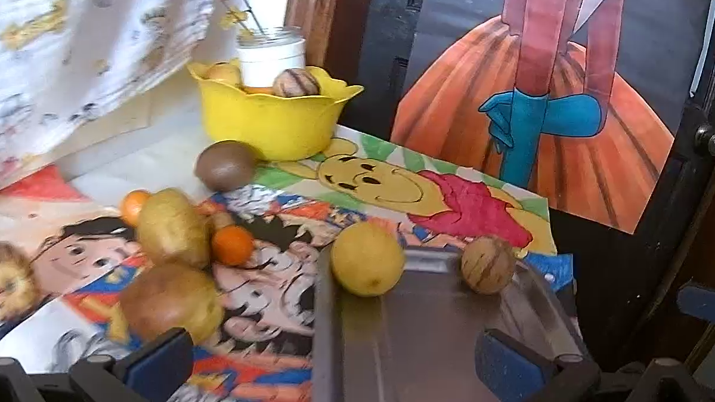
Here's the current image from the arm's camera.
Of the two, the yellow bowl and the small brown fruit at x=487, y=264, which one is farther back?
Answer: The yellow bowl.
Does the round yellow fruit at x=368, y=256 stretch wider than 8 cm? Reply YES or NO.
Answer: NO
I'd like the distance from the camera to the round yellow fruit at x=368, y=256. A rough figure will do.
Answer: About 32 cm from the camera.
